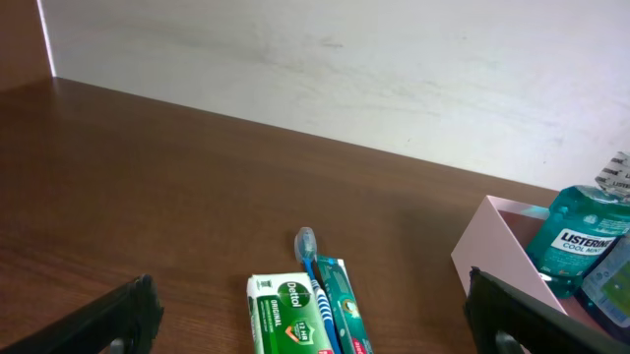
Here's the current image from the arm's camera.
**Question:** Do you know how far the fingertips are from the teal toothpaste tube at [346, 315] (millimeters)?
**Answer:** 195 millimeters away.

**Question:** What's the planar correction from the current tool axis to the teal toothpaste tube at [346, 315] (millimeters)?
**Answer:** Shift 27 millimeters right and 151 millimeters down.

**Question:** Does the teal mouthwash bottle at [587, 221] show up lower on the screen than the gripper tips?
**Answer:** No.

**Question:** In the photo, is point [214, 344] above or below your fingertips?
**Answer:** Point [214, 344] appears below the fingertips in the photo.

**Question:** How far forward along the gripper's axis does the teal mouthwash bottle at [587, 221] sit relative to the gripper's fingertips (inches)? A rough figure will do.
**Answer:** Roughly 7 inches.

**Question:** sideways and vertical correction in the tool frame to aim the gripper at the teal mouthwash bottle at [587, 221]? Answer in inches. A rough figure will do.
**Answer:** It's 10 inches right and 4 inches down.

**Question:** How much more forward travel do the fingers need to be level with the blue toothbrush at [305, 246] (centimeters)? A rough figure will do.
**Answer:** 19 centimeters more.

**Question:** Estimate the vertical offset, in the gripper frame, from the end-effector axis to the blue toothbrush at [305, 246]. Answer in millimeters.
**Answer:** Shift 136 millimeters down.

